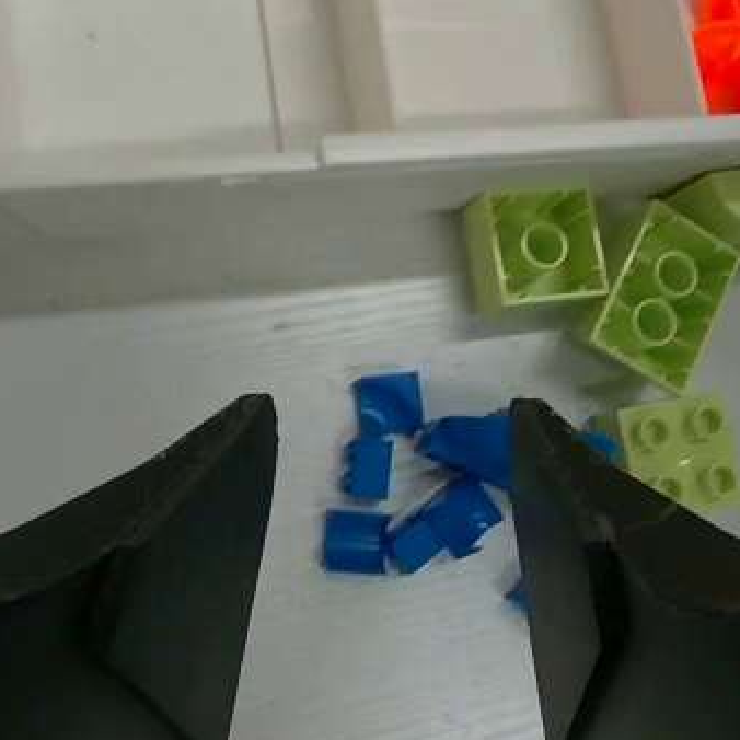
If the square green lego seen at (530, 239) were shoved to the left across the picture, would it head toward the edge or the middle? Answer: the middle
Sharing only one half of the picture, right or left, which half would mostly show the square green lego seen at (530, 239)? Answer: right
